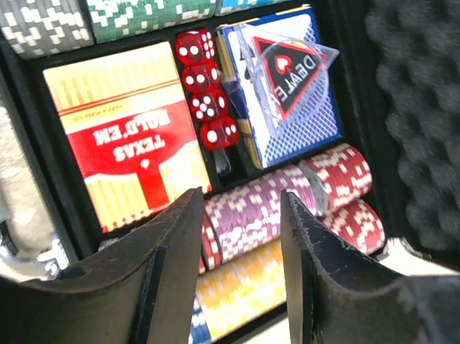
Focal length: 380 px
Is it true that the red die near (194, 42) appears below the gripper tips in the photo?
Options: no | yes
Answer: no
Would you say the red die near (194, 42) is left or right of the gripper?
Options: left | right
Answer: left
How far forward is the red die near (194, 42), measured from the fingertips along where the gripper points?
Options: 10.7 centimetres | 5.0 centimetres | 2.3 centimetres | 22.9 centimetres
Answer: 10.7 centimetres
